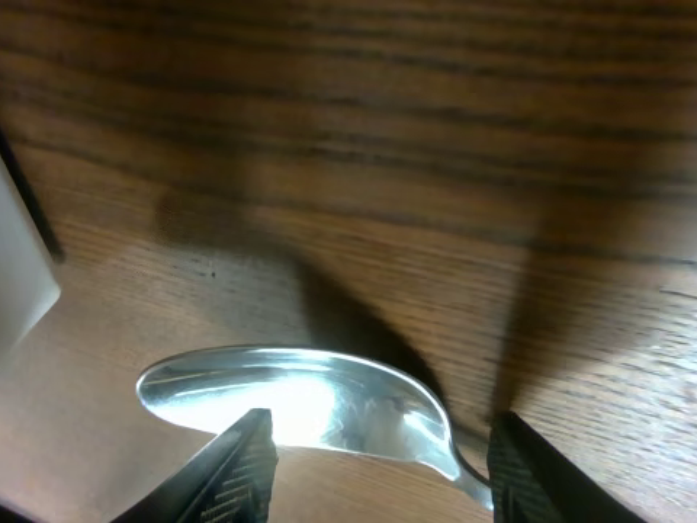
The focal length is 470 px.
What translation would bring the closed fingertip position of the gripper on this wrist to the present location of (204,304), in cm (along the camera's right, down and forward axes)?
(-4.0, -2.4, 2.2)

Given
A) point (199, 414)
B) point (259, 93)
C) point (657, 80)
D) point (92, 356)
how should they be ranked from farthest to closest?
point (92, 356), point (199, 414), point (259, 93), point (657, 80)

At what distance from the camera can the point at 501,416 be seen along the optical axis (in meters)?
0.087

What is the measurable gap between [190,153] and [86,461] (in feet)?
0.640

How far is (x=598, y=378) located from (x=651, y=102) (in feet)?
0.158

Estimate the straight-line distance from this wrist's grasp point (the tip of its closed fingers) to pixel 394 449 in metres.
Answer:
0.012

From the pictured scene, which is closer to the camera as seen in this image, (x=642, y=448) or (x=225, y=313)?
(x=642, y=448)

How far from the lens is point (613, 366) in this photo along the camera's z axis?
0.078m

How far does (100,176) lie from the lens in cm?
10.6

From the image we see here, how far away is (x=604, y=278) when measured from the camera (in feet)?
0.230

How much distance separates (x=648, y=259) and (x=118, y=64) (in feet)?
0.309

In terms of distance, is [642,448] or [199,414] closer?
[642,448]

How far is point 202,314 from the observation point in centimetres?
11.9

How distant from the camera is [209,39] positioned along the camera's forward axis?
7.6 cm

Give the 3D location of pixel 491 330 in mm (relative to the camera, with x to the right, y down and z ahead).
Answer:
(26, 13, 85)

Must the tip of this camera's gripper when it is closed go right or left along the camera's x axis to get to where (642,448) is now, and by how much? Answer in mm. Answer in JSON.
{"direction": "right", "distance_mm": 50}

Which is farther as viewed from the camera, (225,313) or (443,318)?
(225,313)

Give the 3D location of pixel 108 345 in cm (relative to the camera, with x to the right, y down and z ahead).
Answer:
(-7.4, 2.6, 14.9)

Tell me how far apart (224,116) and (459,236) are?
0.149 ft

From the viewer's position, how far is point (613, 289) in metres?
0.070

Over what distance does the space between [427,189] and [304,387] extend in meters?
0.051

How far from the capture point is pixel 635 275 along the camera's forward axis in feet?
0.223

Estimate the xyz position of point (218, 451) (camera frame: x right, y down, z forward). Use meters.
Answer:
(-0.020, 0.030, 0.075)

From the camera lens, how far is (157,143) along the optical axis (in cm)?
9.3

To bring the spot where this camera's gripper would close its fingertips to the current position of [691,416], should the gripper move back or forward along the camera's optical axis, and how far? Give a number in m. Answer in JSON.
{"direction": "back", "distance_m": 0.018}

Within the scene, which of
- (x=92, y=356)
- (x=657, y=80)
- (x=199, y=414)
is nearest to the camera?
(x=657, y=80)

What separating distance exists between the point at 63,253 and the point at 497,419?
11.7 cm
